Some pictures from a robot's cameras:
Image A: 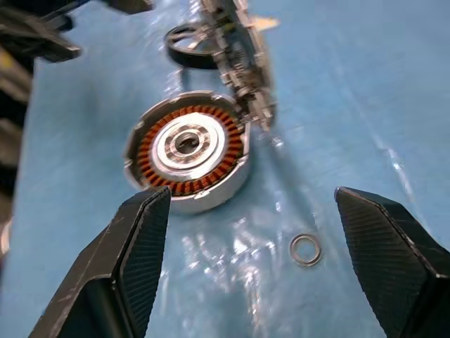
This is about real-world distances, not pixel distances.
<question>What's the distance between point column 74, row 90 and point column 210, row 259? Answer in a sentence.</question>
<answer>Point column 74, row 90 and point column 210, row 259 are 22.9 centimetres apart.</answer>
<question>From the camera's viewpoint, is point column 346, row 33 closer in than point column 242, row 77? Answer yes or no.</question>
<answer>No.</answer>
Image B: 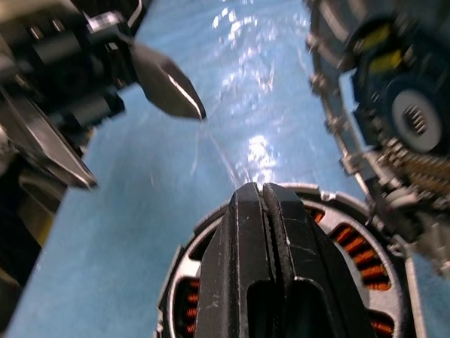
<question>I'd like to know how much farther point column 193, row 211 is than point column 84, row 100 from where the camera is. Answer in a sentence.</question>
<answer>Behind point column 84, row 100, at a greater camera distance, sits point column 193, row 211, by 2.8 centimetres.</answer>
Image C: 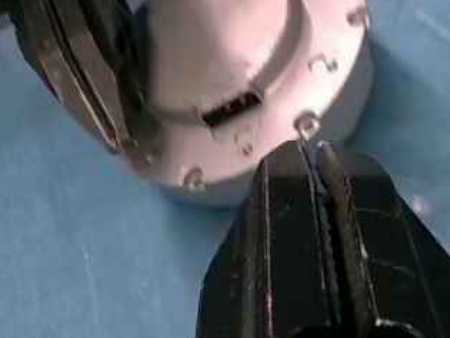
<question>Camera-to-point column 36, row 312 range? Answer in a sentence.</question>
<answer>The distance from the camera to point column 36, row 312 is 19.4 centimetres.</answer>
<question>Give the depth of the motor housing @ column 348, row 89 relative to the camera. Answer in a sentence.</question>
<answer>The camera's distance to the motor housing @ column 348, row 89 comes out to 15.0 centimetres.</answer>
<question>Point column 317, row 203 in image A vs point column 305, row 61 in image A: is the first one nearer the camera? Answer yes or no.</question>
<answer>Yes.</answer>
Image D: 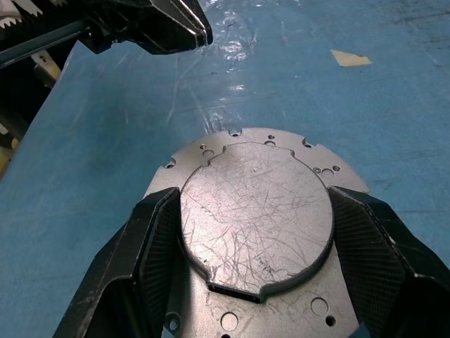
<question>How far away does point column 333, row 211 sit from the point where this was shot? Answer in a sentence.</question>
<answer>Measured from the camera, point column 333, row 211 is 9.3 centimetres away.</answer>
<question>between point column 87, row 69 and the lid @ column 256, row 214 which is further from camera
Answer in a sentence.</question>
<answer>Ranking point column 87, row 69 and the lid @ column 256, row 214 by depth, the farther comes out as point column 87, row 69.</answer>
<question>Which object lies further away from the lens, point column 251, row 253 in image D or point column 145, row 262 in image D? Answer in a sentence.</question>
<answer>Checking point column 251, row 253 in image D against point column 145, row 262 in image D, the farther from the camera turns out to be point column 251, row 253 in image D.</answer>
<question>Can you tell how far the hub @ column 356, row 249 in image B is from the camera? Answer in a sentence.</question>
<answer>The hub @ column 356, row 249 in image B lies at roughly 11.1 centimetres from the camera.</answer>
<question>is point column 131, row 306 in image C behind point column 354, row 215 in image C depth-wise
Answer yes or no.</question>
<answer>Yes.</answer>
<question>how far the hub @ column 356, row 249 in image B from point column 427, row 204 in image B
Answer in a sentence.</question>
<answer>The estimated distance from point column 427, row 204 in image B to the hub @ column 356, row 249 in image B is 3.6 centimetres.</answer>
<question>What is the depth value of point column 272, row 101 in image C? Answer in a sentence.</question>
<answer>The camera sees point column 272, row 101 in image C at a depth of 15.2 centimetres.</answer>
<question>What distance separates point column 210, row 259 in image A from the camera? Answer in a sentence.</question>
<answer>The camera sees point column 210, row 259 in image A at a depth of 18.5 centimetres.</answer>
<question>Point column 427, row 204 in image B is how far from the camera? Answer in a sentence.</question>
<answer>By my estimate, point column 427, row 204 in image B is 8.2 centimetres from the camera.</answer>
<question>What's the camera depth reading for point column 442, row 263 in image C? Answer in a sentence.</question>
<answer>Point column 442, row 263 in image C has a depth from the camera of 6.9 centimetres.</answer>
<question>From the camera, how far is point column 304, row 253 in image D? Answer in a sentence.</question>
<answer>The depth of point column 304, row 253 in image D is 8.3 centimetres.</answer>
